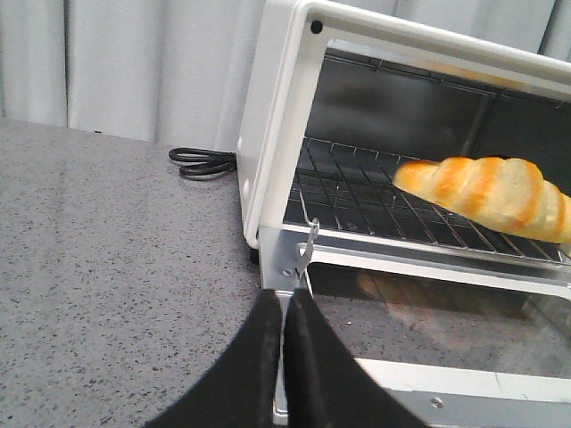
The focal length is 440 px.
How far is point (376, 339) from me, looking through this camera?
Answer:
30.5cm
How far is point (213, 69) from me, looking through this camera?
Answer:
56.4cm
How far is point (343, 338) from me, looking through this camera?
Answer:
29.9cm
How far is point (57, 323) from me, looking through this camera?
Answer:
26.0cm
